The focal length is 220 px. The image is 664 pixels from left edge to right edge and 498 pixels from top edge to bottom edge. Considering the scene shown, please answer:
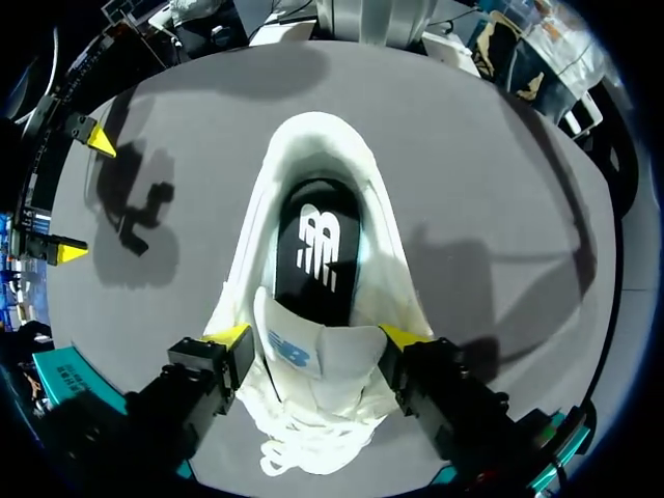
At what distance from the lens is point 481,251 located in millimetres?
189

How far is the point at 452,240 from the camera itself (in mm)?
191

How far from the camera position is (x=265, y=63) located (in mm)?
219

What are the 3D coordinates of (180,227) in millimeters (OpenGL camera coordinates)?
(-159, 23, -203)

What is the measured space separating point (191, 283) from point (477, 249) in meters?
0.301

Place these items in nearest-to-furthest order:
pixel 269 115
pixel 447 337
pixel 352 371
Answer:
pixel 352 371, pixel 447 337, pixel 269 115

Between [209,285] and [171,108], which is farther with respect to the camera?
[171,108]

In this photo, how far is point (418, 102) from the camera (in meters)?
0.206

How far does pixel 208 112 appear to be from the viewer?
0.706 ft

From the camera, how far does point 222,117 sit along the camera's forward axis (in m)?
0.213

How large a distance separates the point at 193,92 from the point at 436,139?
338 mm

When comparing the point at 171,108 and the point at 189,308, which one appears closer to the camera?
the point at 189,308

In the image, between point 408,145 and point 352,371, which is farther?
point 408,145

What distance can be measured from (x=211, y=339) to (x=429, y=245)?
190 millimetres

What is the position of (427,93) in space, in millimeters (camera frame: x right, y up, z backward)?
(132, 198, -207)

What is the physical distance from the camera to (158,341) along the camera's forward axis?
192mm

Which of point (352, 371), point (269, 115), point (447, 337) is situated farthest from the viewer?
point (269, 115)

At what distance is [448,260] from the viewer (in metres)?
0.190

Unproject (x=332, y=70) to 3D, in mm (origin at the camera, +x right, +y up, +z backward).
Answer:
(10, 229, -214)

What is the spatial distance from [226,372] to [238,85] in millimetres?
314

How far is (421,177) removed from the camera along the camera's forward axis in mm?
198

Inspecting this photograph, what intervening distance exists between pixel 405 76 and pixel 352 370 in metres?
0.322

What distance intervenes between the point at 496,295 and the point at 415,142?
0.621 ft
